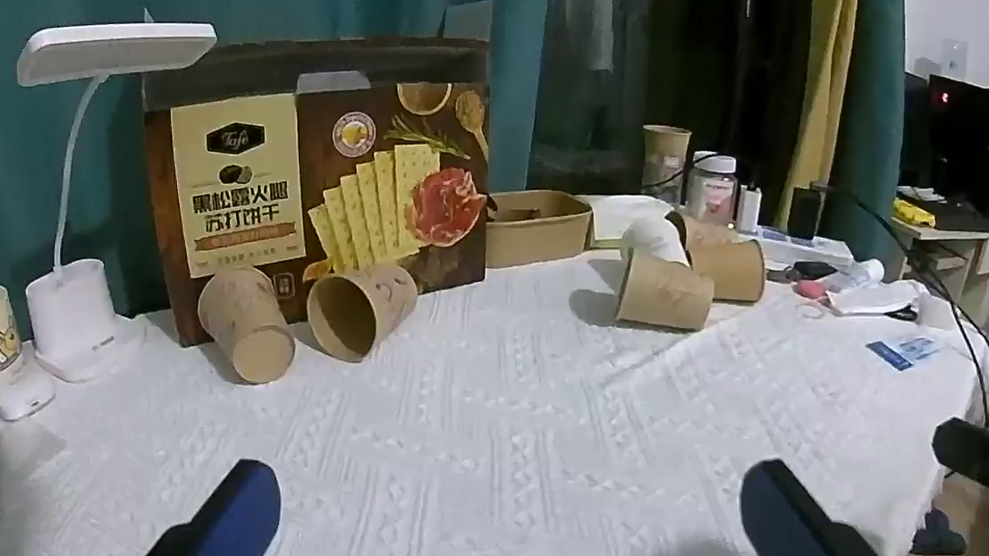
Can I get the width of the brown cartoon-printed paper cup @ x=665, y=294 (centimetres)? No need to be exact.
roughly 6 cm

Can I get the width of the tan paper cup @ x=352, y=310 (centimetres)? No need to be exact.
roughly 10 cm

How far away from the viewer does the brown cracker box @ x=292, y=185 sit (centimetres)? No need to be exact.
roughly 45 cm

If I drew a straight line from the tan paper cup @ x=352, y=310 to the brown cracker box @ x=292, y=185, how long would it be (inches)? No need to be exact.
roughly 5 in

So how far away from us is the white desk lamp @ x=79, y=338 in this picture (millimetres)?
roughly 395 mm

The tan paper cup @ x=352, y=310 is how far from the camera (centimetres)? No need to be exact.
roughly 48 cm

